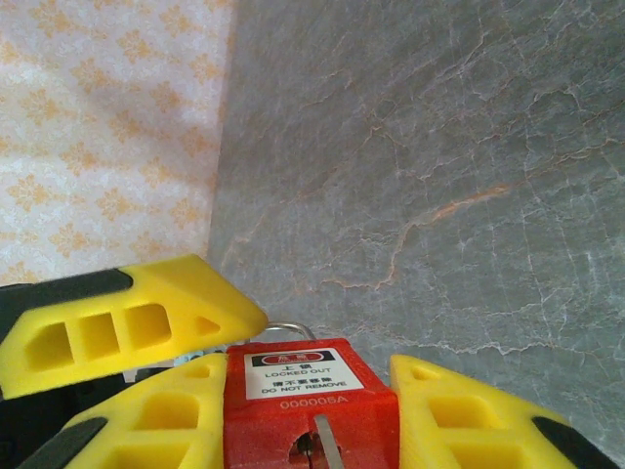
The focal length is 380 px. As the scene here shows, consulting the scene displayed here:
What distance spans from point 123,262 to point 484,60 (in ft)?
2.205

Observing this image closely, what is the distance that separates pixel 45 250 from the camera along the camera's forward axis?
0.631 meters

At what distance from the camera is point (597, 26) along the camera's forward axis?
0.175m

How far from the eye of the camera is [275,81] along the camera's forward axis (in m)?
0.498

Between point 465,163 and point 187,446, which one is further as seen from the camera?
point 465,163

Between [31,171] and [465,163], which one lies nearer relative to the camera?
[465,163]

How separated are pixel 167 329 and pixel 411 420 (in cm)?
6.9

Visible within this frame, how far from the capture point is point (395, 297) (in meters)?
0.271

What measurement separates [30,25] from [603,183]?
78.3cm

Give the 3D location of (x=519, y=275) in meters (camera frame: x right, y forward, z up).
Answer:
(0.104, 0.195, -0.023)

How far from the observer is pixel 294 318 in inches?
15.50

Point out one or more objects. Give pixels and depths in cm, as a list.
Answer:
- white label (308, 376): 8.5 cm
- table (469, 147): 23.0 cm
- walls (98, 128): 65.7 cm
- padlock (308, 420): 7.1 cm

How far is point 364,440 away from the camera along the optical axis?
0.073m

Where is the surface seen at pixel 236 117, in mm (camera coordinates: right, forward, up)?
(-130, 623, 186)

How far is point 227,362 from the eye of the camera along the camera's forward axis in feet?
0.289

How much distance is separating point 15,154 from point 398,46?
0.624m

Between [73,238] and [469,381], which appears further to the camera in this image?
[73,238]

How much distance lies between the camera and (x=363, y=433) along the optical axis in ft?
0.240
